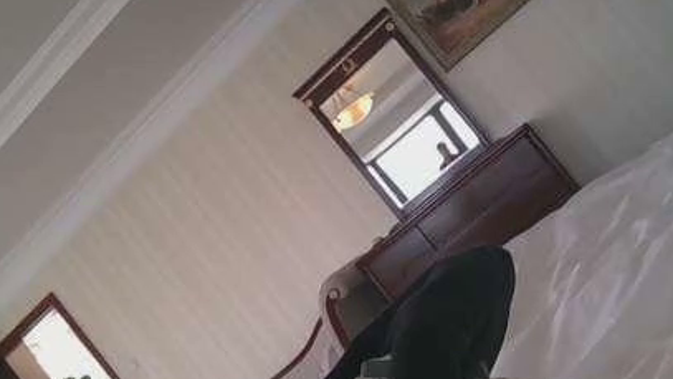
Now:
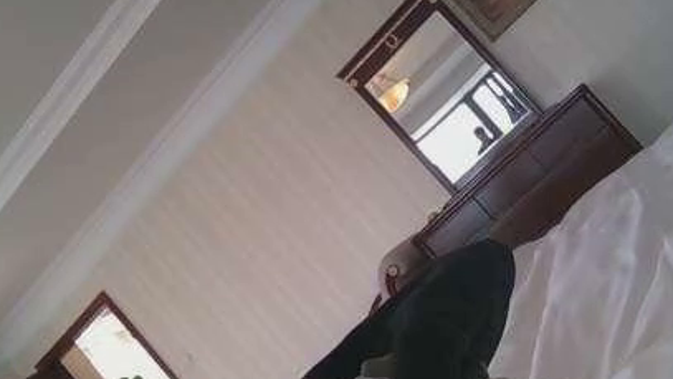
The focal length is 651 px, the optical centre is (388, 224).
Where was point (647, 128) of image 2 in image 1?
[587, 165]
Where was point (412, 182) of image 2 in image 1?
[361, 205]
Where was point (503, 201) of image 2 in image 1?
[445, 231]
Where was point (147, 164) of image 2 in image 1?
[101, 170]
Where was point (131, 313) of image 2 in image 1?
[78, 316]
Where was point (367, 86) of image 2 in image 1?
[322, 108]
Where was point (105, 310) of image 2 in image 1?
[52, 311]
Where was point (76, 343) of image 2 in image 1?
[23, 341]
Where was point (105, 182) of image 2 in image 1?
[56, 186]
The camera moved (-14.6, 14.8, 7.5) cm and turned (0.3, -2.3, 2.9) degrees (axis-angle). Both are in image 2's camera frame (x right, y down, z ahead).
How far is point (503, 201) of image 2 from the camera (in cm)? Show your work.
In image 1: (445, 231)
Lens distortion: small
With the camera's turn undone = (445, 231) rotated by (-0.3, 2.3, -2.9) degrees = (472, 231)
Parallax in x = 472 - 503 = -31 px
Pixels from centre = 472 - 388 = 84 px
Depth = (focal length * move right - pixels from centre * move ahead) / parallax = (651 * (-14.6) - 84 * 7.5) / (-31) = (-9504.6 - 630) / (-31) = -10134.6 / (-31) = 326.9 cm
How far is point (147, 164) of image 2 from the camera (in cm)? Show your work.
In image 1: (101, 170)
Lens distortion: small
With the camera's turn undone = (101, 170) rotated by (-0.3, 2.3, -2.9) degrees = (130, 188)
Parallax in y = 188 - 164 = 24 px
Pixels from centre = 188 - 224 = -36 px
Depth = (focal length * move down - pixels from centre * move ahead) / parallax = (651 * 14.8 - (-36) * 7.5) / 24 = (9634.8 - (-270)) / 24 = 9904.8 / 24 = 412.7 cm
